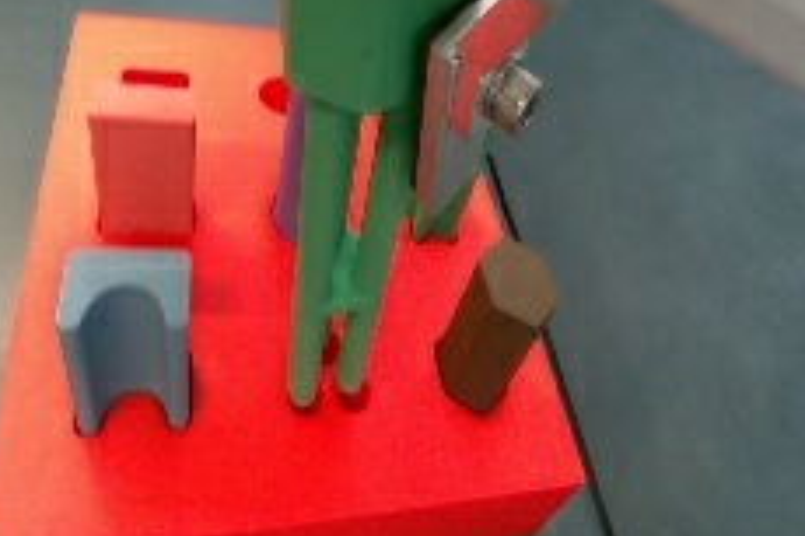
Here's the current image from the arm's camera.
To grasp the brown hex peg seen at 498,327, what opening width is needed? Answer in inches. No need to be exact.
Approx. 1 inch
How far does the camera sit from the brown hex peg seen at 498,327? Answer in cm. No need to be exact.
Approx. 21 centimeters
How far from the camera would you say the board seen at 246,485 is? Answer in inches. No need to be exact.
Approx. 8 inches
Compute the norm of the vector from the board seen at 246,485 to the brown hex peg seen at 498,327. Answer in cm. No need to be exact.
Approx. 10 centimeters
